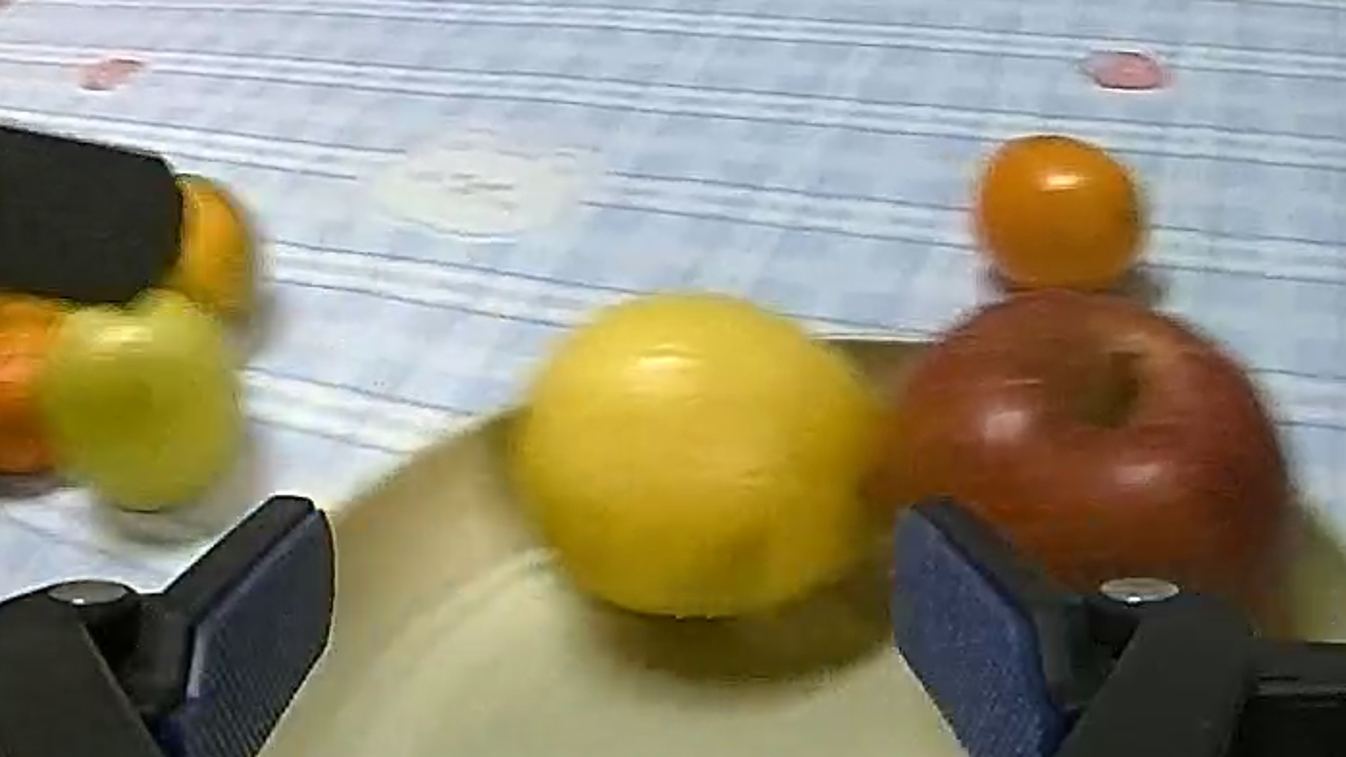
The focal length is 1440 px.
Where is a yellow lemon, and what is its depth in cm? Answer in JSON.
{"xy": [694, 480], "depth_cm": 21.9}
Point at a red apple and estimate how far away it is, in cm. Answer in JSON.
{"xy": [1098, 442], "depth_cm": 19.0}
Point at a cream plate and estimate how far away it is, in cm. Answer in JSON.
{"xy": [540, 750], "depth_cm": 21.6}
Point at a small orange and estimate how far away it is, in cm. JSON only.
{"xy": [1060, 214], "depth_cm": 29.6}
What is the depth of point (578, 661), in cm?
23.4
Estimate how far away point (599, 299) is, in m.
0.334
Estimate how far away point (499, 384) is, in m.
0.310
